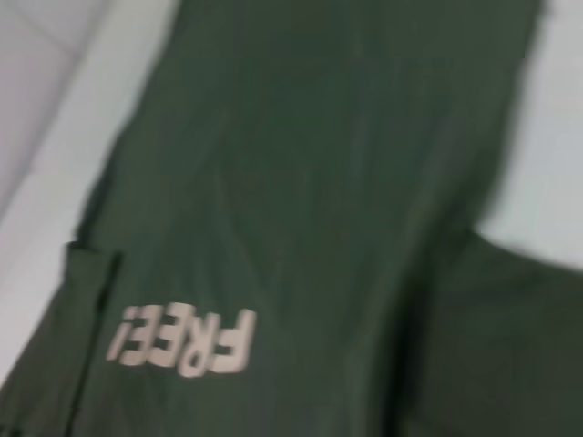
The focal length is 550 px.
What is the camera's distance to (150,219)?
56.3cm

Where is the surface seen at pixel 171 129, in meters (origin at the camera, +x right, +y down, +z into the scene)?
(-0.141, -0.103, 0.624)

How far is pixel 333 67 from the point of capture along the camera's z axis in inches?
19.08

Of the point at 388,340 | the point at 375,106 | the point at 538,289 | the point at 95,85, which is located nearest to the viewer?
the point at 538,289

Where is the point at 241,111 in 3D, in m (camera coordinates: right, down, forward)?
(-0.055, -0.109, 0.548)

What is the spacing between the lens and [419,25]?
43.9 centimetres

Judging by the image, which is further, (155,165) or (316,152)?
(155,165)

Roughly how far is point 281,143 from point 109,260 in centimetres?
22.7

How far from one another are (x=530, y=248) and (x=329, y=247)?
0.136 meters

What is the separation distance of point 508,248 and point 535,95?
10.3 centimetres

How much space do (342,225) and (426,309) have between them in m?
0.098

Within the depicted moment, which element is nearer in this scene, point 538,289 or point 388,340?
point 538,289

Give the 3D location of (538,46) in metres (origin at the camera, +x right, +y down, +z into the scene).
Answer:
(0.154, -0.111, 0.355)

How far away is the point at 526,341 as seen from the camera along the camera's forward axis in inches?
10.76

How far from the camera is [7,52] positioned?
0.882 metres

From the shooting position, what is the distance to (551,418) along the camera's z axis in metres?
0.252

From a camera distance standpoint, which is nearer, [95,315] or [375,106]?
[375,106]

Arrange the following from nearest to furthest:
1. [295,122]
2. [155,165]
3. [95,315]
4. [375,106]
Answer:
[375,106], [295,122], [95,315], [155,165]

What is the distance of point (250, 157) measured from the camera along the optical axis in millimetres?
502

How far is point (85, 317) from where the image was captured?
55.1 centimetres

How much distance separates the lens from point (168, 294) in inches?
19.12

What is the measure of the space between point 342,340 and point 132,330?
23.5cm

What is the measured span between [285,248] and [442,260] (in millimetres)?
134
